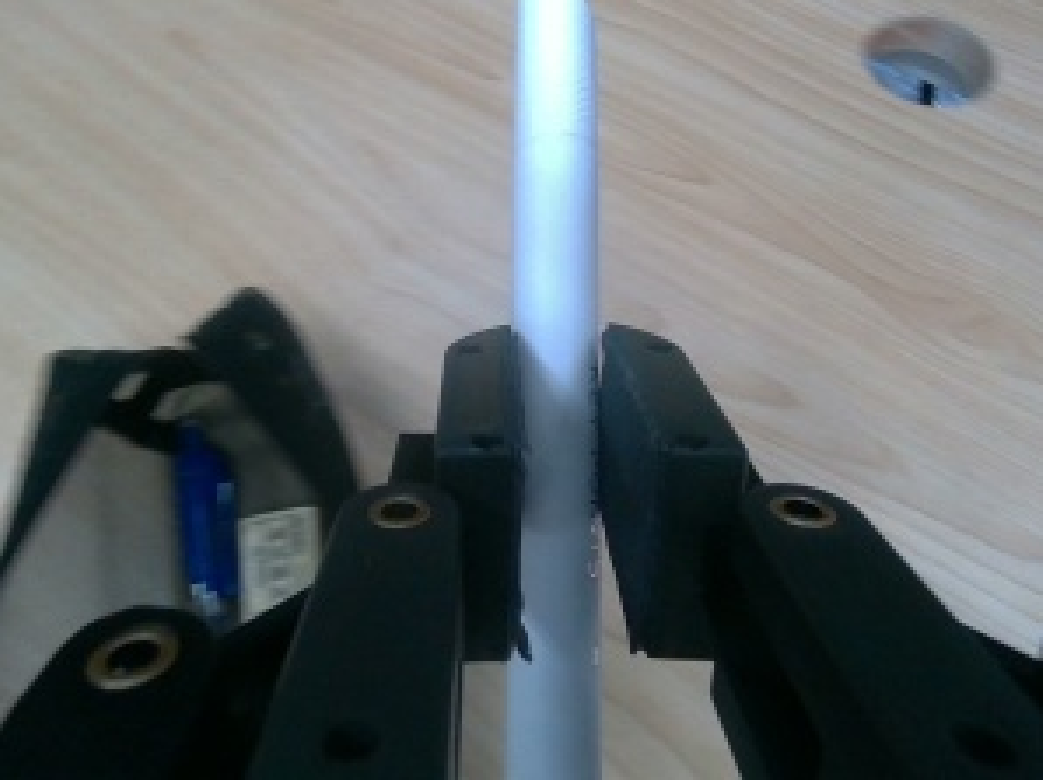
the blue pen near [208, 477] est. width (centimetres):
1.8
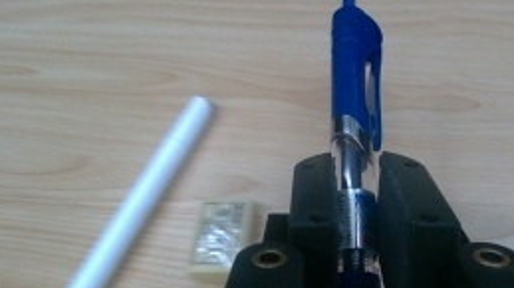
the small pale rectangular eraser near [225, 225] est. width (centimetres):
2.1
